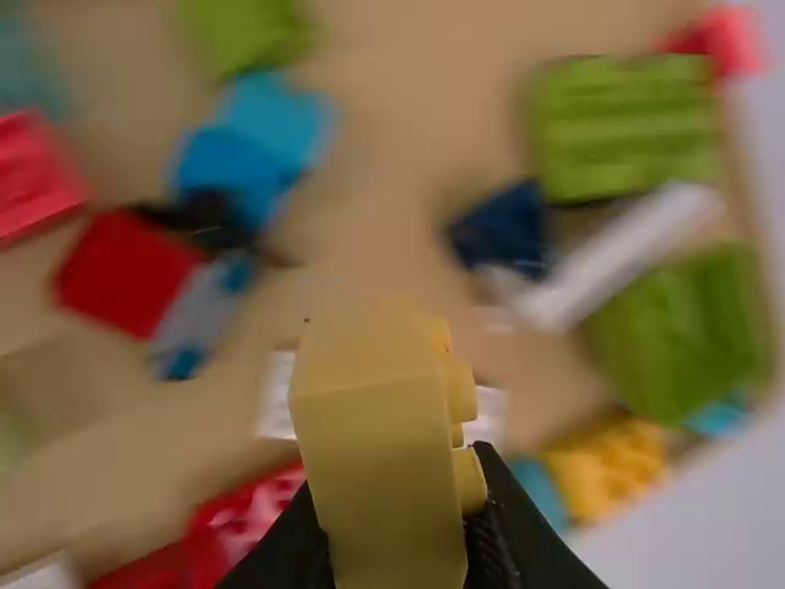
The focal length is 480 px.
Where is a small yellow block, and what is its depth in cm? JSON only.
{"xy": [604, 466], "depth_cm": 21.2}
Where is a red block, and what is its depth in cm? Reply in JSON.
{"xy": [124, 273], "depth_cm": 14.8}
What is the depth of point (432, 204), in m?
0.206
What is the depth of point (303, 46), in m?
0.179
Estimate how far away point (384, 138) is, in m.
0.199
